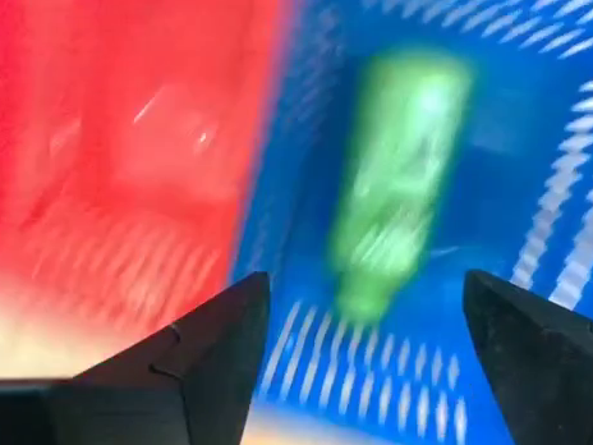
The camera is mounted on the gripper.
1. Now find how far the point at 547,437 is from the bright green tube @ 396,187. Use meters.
Approximately 0.088m.
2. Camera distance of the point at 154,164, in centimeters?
Approximately 18.9cm.
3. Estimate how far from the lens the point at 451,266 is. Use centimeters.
Approximately 16.9cm.
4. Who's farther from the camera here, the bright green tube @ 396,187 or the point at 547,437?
The bright green tube @ 396,187.
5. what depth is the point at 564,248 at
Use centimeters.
Approximately 14.5cm.
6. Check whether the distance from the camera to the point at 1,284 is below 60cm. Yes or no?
Yes.
